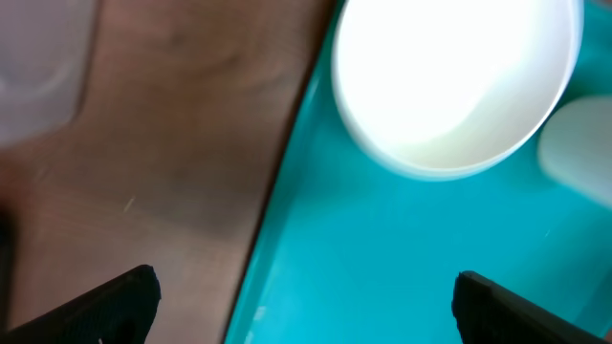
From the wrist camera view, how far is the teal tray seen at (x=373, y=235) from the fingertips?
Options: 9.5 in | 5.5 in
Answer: 5.5 in
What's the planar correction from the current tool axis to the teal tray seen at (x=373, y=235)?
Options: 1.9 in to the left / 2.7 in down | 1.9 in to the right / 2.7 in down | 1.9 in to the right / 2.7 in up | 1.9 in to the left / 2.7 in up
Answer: 1.9 in to the right / 2.7 in down
